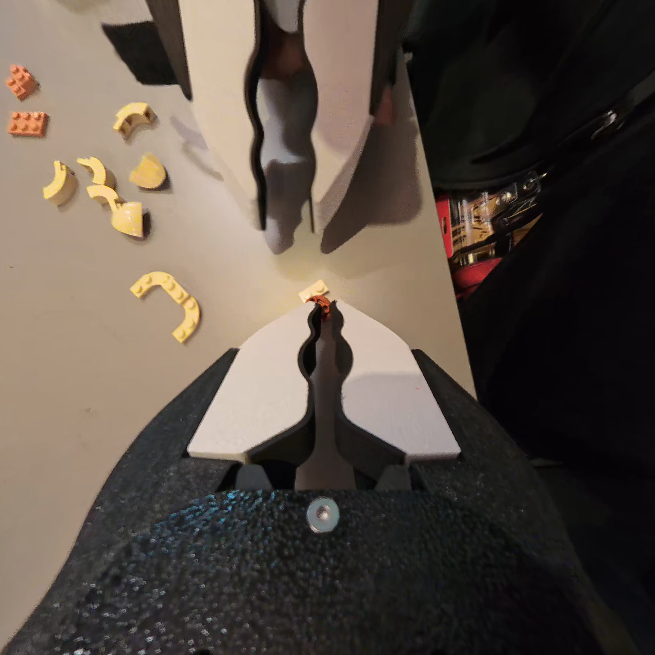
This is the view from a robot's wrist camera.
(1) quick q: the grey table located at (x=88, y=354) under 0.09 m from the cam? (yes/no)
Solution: no
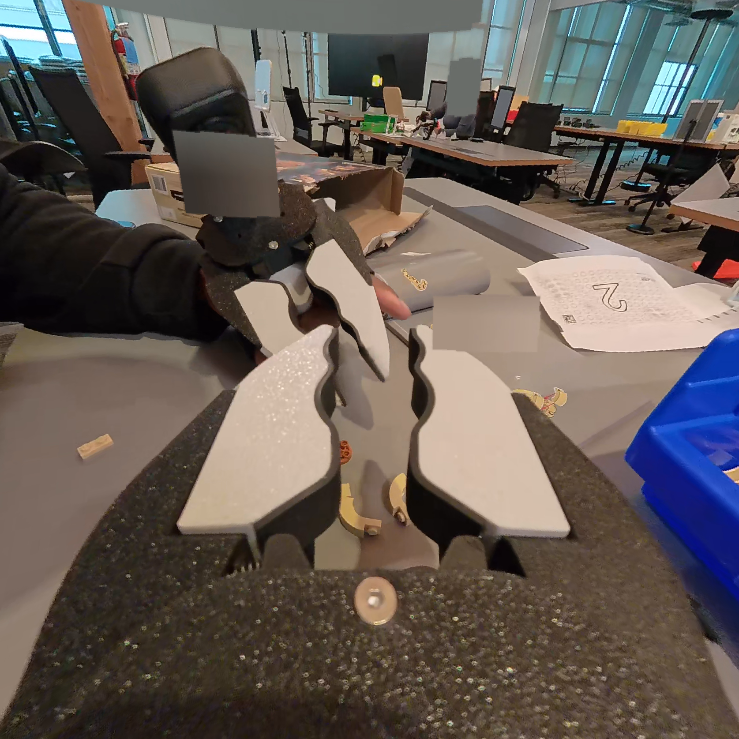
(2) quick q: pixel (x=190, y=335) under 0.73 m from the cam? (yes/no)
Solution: yes
